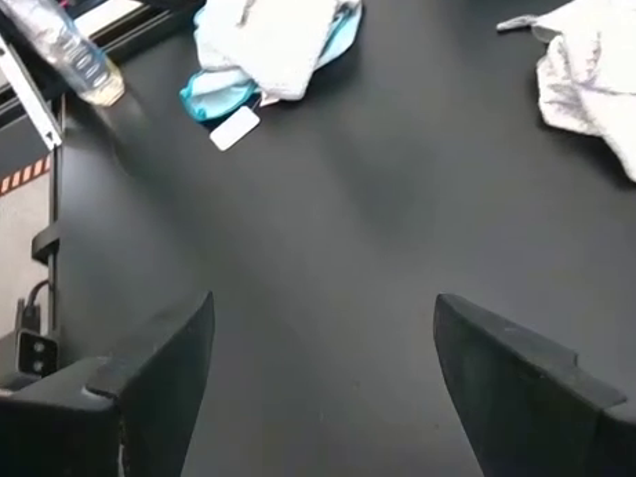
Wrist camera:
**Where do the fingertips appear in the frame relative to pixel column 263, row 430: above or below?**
above

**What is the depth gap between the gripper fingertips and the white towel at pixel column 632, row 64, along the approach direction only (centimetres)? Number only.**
23.1

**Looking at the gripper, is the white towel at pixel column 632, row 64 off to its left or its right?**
right

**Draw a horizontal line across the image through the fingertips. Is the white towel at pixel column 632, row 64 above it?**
yes

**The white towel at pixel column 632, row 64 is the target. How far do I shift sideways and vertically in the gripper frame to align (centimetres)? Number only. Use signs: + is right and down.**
23.0, -5.7

